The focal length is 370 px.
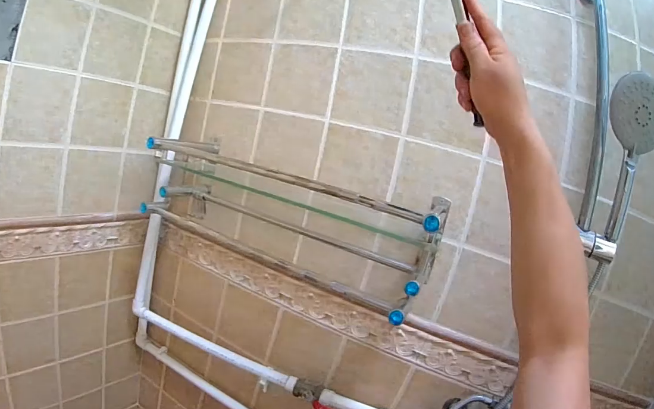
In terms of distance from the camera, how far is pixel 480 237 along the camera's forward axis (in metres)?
0.596

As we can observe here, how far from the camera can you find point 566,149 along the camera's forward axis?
530mm

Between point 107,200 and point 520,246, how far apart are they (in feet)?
2.536

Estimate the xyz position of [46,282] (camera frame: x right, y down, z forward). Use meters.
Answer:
(-0.590, 0.173, 0.599)

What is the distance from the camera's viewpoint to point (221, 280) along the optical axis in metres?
0.802

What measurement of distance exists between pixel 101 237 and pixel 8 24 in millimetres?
518

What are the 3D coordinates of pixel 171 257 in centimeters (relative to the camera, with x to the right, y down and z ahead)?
(-39.2, 13.8, 86.2)

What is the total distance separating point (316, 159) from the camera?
2.330ft

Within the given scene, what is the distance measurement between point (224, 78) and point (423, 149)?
1.520 ft

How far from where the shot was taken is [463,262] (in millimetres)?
610

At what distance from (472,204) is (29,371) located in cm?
100.4

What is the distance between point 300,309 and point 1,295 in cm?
63.3

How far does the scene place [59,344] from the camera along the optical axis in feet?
2.137

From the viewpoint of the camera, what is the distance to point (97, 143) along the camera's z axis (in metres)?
0.644

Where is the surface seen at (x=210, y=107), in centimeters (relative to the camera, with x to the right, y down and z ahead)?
(-26.2, -22.7, 79.0)

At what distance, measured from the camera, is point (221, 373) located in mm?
819

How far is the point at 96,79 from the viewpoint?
1.972 ft
